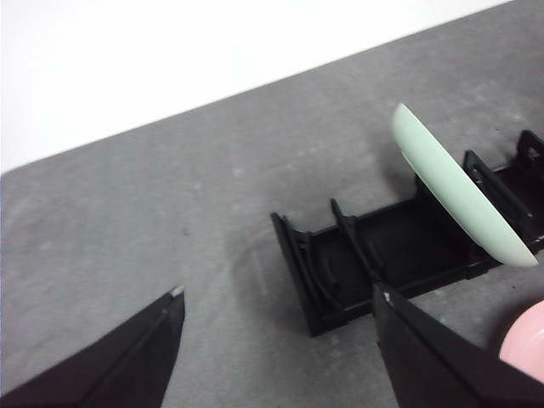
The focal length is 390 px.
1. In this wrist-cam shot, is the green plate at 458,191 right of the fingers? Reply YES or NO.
YES.
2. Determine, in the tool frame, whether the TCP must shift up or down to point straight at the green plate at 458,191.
Down.
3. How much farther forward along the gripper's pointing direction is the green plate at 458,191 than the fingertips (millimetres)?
185 millimetres.
